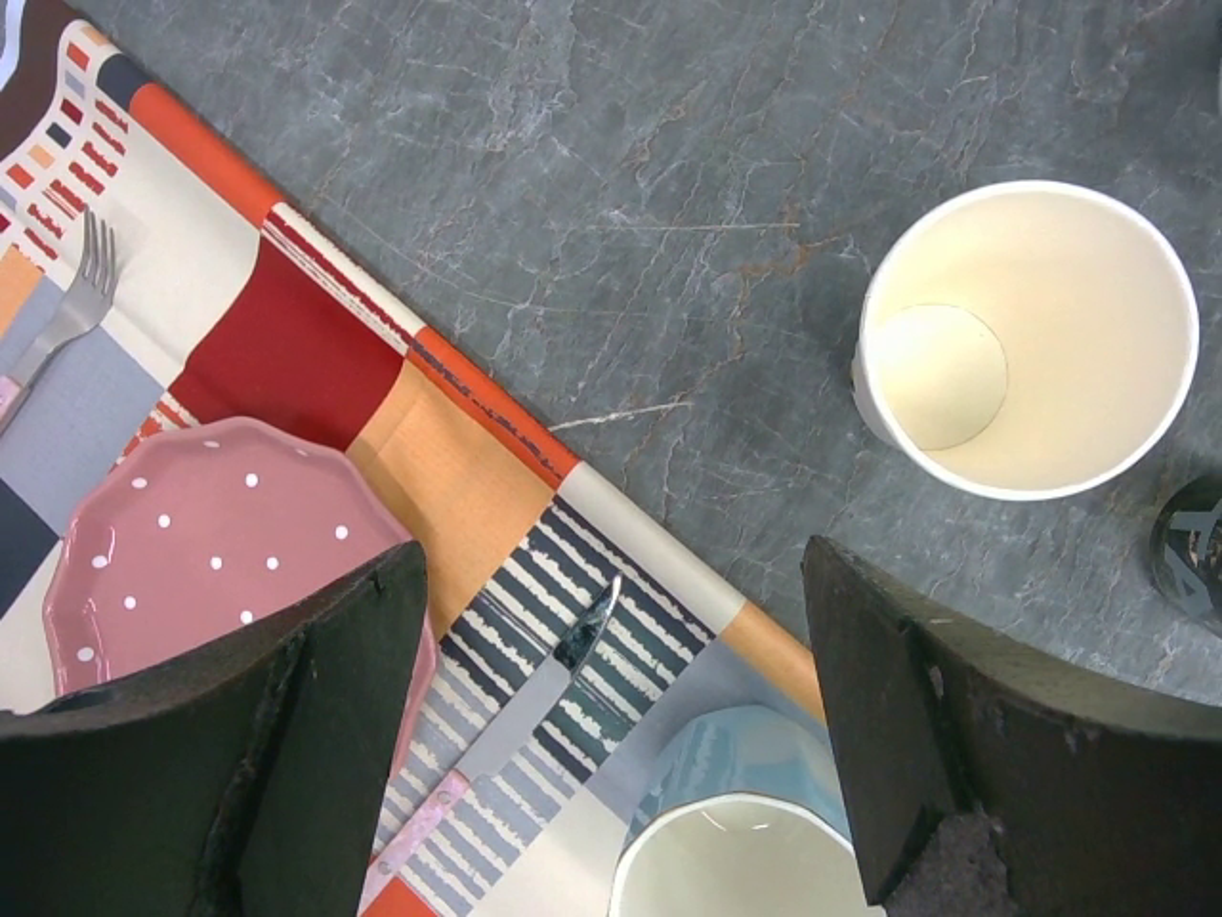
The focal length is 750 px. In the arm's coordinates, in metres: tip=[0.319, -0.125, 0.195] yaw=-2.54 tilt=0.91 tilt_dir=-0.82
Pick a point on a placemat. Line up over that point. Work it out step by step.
Placemat: pixel (243, 314)
Going straight down, the gripper lands at: (698, 511)
Offset right in the image ≈ -0.216 m
Offset up in the image ≈ 0.096 m
Image right, in the arm's axes = (cos(yaw), sin(yaw)) = (cos(-2.54), sin(-2.54)) = (-0.824, -0.566)
Image up, in the arm's axes = (-sin(yaw), cos(yaw)) = (0.566, -0.824)
Move = offset right * image right + offset up * image up = -0.216 * (-0.824, -0.566) + 0.096 * (0.566, -0.824) = (0.232, 0.043) m
Target = tip + move = (0.319, -0.125) + (0.232, 0.043) = (0.551, -0.082) m
Length of the move = sqrt(0.232^2 + 0.043^2) = 0.236 m
Already lined up (within 0.02 m)? 0.236 >= 0.02, so no
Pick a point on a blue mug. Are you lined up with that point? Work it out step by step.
Blue mug: pixel (739, 826)
Going straight down, the gripper lands at: (698, 511)
Offset right in the image ≈ 0.017 m
Offset up in the image ≈ -0.132 m
Image right, in the arm's axes = (cos(yaw), sin(yaw)) = (cos(-2.54), sin(-2.54)) = (-0.824, -0.566)
Image up, in the arm's axes = (-sin(yaw), cos(yaw)) = (0.566, -0.824)
Move = offset right * image right + offset up * image up = 0.017 * (-0.824, -0.566) + (-0.132) * (0.566, -0.824) = (-0.089, 0.099) m
Target = tip + move = (0.319, -0.125) + (-0.089, 0.099) = (0.230, -0.026) m
Length of the move = sqrt((-0.089)^2 + 0.099^2) = 0.133 m
Lined up (within 0.02 m)? 0.133 >= 0.02, so no
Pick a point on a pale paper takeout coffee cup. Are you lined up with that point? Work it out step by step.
Pale paper takeout coffee cup: pixel (1024, 362)
Going straight down, the gripper lands at: (698, 511)
Offset right in the image ≈ 0.129 m
Offset up in the image ≈ 0.058 m
Image right, in the arm's axes = (cos(yaw), sin(yaw)) = (cos(-2.54), sin(-2.54)) = (-0.824, -0.566)
Image up, in the arm's axes = (-sin(yaw), cos(yaw)) = (0.566, -0.824)
Move = offset right * image right + offset up * image up = 0.129 * (-0.824, -0.566) + 0.058 * (0.566, -0.824) = (-0.073, -0.121) m
Target = tip + move = (0.319, -0.125) + (-0.073, -0.121) = (0.246, -0.246) m
Length of the move = sqrt((-0.073)^2 + (-0.121)^2) = 0.141 m
Lined up (within 0.02 m)? 0.141 >= 0.02, so no
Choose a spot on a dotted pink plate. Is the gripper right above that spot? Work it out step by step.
Dotted pink plate: pixel (226, 520)
Going straight down, the gripper lands at: (698, 511)
Offset right in the image ≈ -0.222 m
Offset up in the image ≈ -0.003 m
Image right, in the arm's axes = (cos(yaw), sin(yaw)) = (cos(-2.54), sin(-2.54)) = (-0.824, -0.566)
Image up, in the arm's axes = (-sin(yaw), cos(yaw)) = (0.566, -0.824)
Move = offset right * image right + offset up * image up = -0.222 * (-0.824, -0.566) + (-0.003) * (0.566, -0.824) = (0.181, 0.128) m
Target = tip + move = (0.319, -0.125) + (0.181, 0.128) = (0.500, 0.003) m
Length of the move = sqrt(0.181^2 + 0.128^2) = 0.222 m
Lined up (within 0.02 m)? 0.222 >= 0.02, so no
